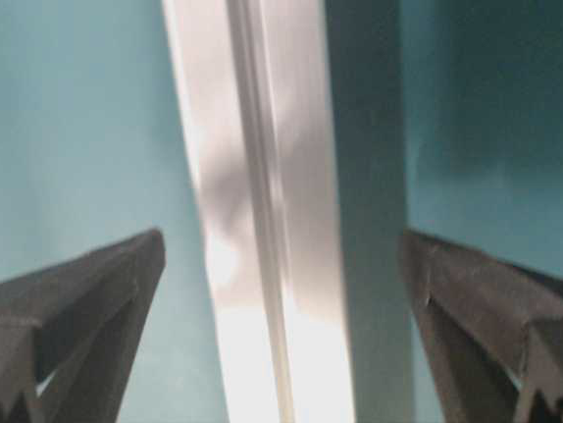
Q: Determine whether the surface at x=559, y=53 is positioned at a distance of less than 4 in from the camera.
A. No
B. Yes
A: A. No
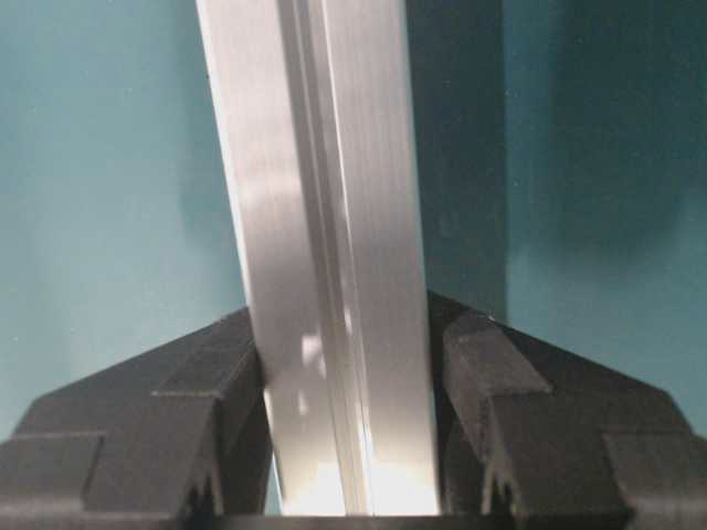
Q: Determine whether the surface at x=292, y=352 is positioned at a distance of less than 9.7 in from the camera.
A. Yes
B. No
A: A. Yes
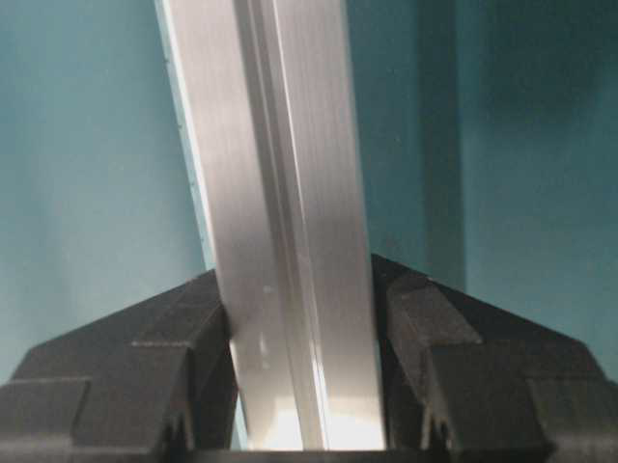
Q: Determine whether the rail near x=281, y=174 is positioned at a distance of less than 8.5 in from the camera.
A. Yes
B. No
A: A. Yes
